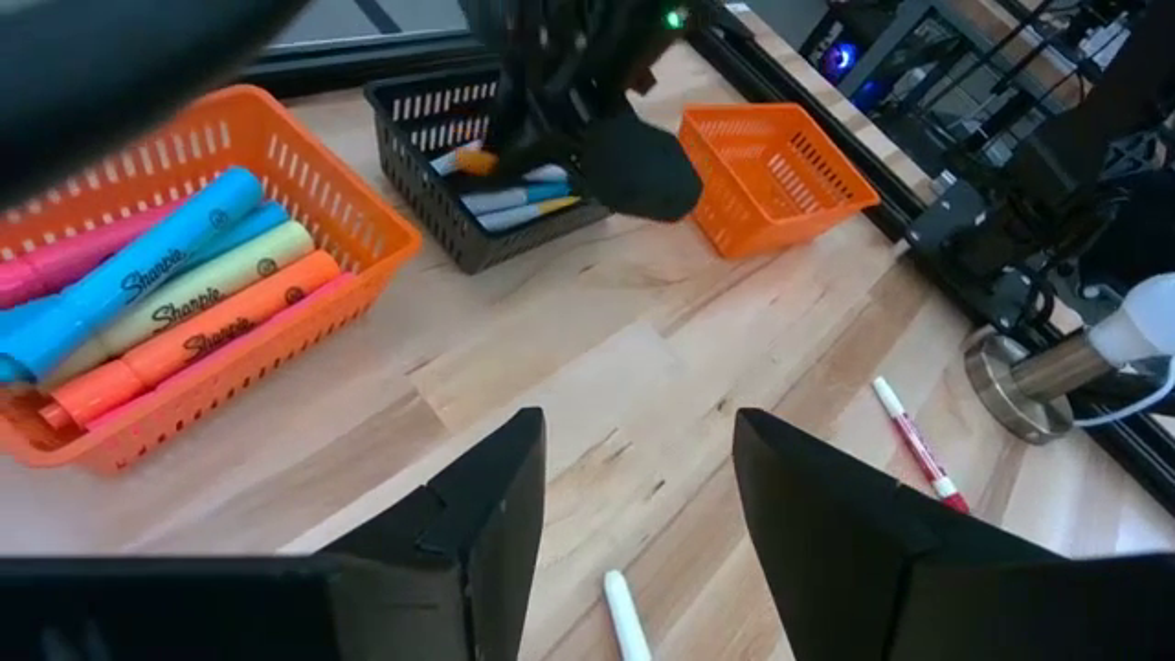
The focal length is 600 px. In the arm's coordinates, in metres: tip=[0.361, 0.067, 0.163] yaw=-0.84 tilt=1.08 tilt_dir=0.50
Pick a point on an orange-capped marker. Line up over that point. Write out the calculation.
Orange-capped marker: at (112, 384)
Going straight down, the gripper lands at: (449, 641)
Offset right in the picture ≈ -0.139 m
Offset up in the picture ≈ 0.068 m
Picture right, in the arm's axes = (cos(yaw), sin(yaw)) = (cos(-0.84), sin(-0.84)) = (0.667, -0.745)
Picture up, in the arm's axes = (-sin(yaw), cos(yaw)) = (0.745, 0.667)
Move = offset right · picture right + offset up · picture up = -0.139 · (0.667, -0.745) + 0.068 · (0.745, 0.667) = (-0.042, 0.149) m
Goal = tip + move = (0.361, 0.067) + (-0.042, 0.149) = (0.319, 0.216) m
Length of the move = √((-0.042)² + 0.149²) = 0.155 m
Already lined up (within 0.02 m)? 0.155 ≥ 0.02, so no
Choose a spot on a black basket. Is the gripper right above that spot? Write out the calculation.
Black basket: at (430, 107)
Going straight down, the gripper lands at: (449, 641)
Offset right in the picture ≈ -0.063 m
Offset up in the picture ≈ 0.263 m
Picture right, in the arm's axes = (cos(yaw), sin(yaw)) = (cos(-0.84), sin(-0.84)) = (0.667, -0.745)
Picture up, in the arm's axes = (-sin(yaw), cos(yaw)) = (0.745, 0.667)
Move = offset right · picture right + offset up · picture up = -0.063 · (0.667, -0.745) + 0.263 · (0.745, 0.667) = (0.154, 0.222) m
Goal = tip + move = (0.361, 0.067) + (0.154, 0.222) = (0.515, 0.289) m
Length of the move = √(0.154² + 0.222²) = 0.270 m
Lined up (within 0.02 m)? 0.270 ≥ 0.02, so no
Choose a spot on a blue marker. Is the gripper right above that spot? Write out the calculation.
Blue marker: at (59, 327)
Going straight down, the gripper lands at: (449, 641)
Offset right in the picture ≈ -0.156 m
Offset up in the picture ≈ 0.077 m
Picture right, in the arm's axes = (cos(yaw), sin(yaw)) = (cos(-0.84), sin(-0.84)) = (0.667, -0.745)
Picture up, in the arm's axes = (-sin(yaw), cos(yaw)) = (0.745, 0.667)
Move = offset right · picture right + offset up · picture up = -0.156 · (0.667, -0.745) + 0.077 · (0.745, 0.667) = (-0.047, 0.168) m
Goal = tip + move = (0.361, 0.067) + (-0.047, 0.168) = (0.314, 0.235) m
Length of the move = √((-0.047)² + 0.168²) = 0.174 m
Lined up (within 0.02 m)? 0.174 ≥ 0.02, so no
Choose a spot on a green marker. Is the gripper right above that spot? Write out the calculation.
Green marker: at (254, 259)
Going straight down, the gripper lands at: (449, 641)
Offset right in the picture ≈ -0.114 m
Offset up in the picture ≈ 0.138 m
Picture right, in the arm's axes = (cos(yaw), sin(yaw)) = (cos(-0.84), sin(-0.84)) = (0.667, -0.745)
Picture up, in the arm's axes = (-sin(yaw), cos(yaw)) = (0.745, 0.667)
Move = offset right · picture right + offset up · picture up = -0.114 · (0.667, -0.745) + 0.138 · (0.745, 0.667) = (0.027, 0.177) m
Goal = tip + move = (0.361, 0.067) + (0.027, 0.177) = (0.388, 0.244) m
Length of the move = √(0.027² + 0.177²) = 0.179 m
Lined up (within 0.02 m)? 0.179 ≥ 0.02, so no
